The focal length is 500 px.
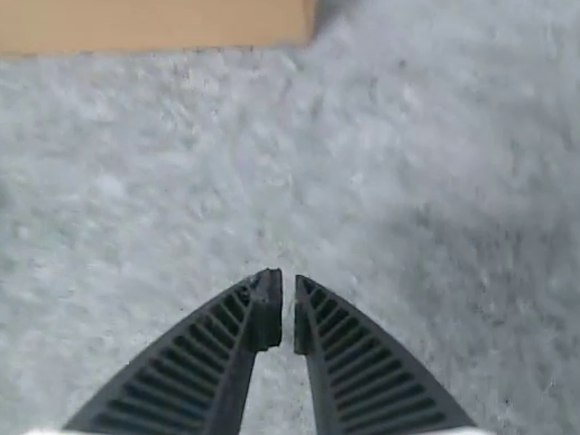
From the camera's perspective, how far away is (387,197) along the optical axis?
8.99 inches

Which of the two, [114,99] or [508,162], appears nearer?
[508,162]

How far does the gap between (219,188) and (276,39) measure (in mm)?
78

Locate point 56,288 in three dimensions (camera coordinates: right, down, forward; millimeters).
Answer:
(-103, 31, 232)

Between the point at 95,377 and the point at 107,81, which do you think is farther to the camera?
the point at 107,81

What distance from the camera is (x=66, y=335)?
227 millimetres

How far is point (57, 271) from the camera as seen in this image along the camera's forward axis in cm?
23.4

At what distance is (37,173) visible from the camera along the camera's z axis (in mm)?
246

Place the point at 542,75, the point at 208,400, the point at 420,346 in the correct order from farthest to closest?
the point at 542,75 → the point at 420,346 → the point at 208,400

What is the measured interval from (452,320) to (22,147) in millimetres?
215

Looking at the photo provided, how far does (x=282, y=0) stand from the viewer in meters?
0.215

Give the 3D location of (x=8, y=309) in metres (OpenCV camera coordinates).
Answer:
(-0.123, 0.040, 0.232)

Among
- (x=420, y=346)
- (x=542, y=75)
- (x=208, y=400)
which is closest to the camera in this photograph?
(x=208, y=400)

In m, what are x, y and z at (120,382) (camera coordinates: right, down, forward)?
(-0.030, 0.029, 0.092)

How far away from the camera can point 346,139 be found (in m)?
0.237

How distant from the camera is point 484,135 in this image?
0.759 ft

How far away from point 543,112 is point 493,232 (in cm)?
6.4

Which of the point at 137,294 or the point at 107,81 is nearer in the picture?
the point at 137,294

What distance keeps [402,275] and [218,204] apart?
89 millimetres

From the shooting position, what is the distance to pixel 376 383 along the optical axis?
93 mm

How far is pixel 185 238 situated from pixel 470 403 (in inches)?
5.52

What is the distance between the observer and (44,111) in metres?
0.254

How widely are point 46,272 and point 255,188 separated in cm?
10.0
